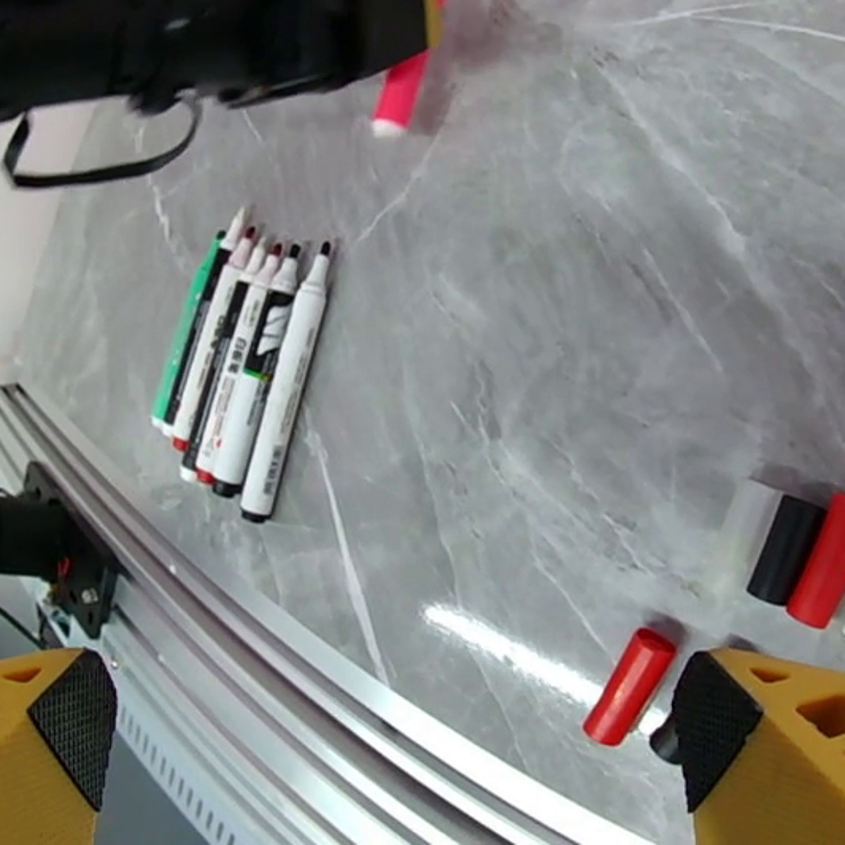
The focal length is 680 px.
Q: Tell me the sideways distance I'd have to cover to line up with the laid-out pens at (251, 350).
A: Probably 7.2 cm left.
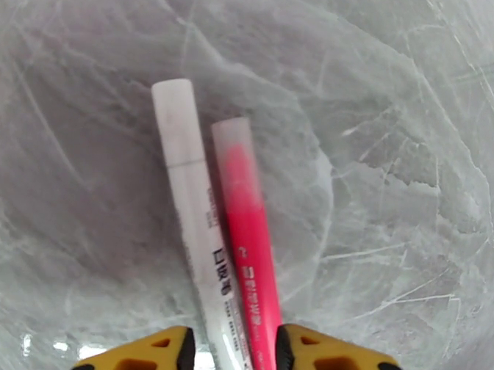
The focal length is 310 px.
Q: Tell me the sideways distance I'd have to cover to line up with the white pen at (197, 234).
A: Probably 1.7 cm left.
